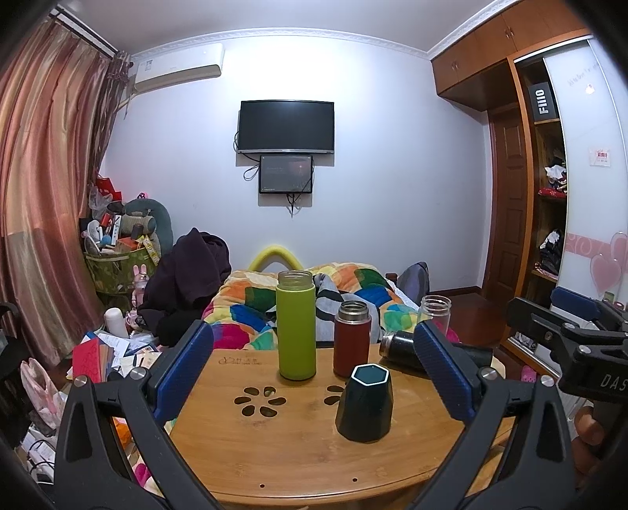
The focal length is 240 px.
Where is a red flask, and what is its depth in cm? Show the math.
Location: (352, 339)
Edge pixels: (333, 339), (370, 340)
Size in pixels = sqrt((370 - 333)^2 + (340 - 339)^2) = 37 px
True size ≈ 6.0 cm
Distance from the camera = focal length * true size / size in pixels = 240 * 6.0 / 37 = 38.9 cm
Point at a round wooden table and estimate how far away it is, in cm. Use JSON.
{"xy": [275, 451], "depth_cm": 21.7}
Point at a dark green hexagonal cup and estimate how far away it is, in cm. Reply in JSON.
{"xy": [365, 404], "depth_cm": 23.0}
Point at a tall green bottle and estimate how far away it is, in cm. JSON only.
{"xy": [296, 328], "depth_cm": 36.1}
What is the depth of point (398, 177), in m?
1.934
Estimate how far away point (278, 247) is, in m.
1.921
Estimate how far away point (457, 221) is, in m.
2.104
